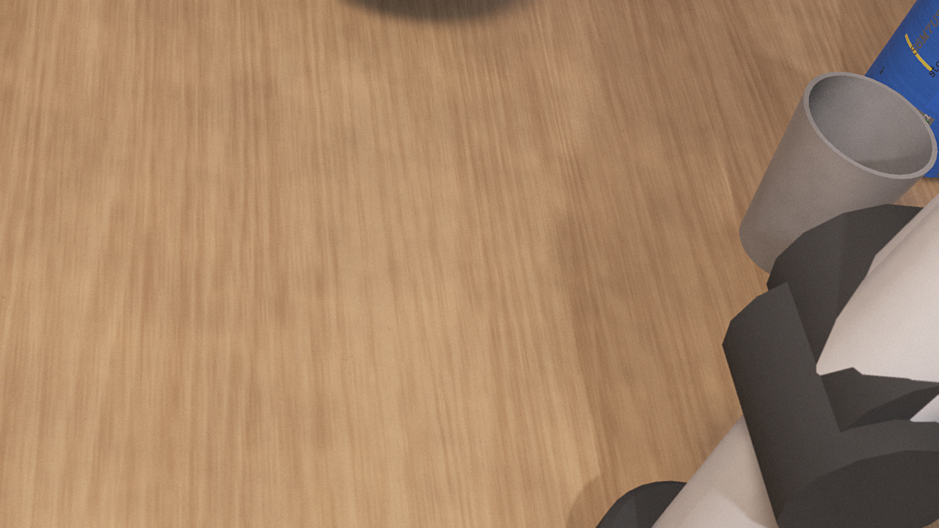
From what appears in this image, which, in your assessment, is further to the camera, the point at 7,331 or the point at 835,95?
the point at 835,95

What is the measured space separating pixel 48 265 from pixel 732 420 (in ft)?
1.157

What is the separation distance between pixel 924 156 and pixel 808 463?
0.328 meters

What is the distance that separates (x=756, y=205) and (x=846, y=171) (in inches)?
3.06

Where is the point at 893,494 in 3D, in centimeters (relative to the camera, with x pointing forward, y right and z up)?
(50.8, 15.2, -8.3)

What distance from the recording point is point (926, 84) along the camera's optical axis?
34.08 inches

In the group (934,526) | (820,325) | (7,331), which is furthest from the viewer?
(934,526)

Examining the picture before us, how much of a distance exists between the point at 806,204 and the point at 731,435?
0.242 metres

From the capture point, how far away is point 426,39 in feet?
2.813

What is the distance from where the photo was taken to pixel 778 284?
0.540 metres

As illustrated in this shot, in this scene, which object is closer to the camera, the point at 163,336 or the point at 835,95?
the point at 163,336

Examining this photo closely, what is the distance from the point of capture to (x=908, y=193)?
90.4cm

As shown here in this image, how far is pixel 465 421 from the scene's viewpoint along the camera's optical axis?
687 millimetres

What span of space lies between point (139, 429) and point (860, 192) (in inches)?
15.28

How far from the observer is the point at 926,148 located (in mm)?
769

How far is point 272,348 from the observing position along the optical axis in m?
0.680

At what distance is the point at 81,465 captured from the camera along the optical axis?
2.006 ft

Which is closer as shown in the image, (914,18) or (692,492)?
(692,492)

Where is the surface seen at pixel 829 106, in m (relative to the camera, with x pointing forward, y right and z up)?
(0.796, 0.202, 0.088)

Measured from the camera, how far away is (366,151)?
78.3 cm

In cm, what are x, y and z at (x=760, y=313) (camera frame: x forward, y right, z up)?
(53.3, 10.9, -1.9)

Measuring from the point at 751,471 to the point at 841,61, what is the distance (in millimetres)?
504

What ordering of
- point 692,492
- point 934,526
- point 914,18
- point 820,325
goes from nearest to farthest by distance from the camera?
point 820,325, point 692,492, point 934,526, point 914,18
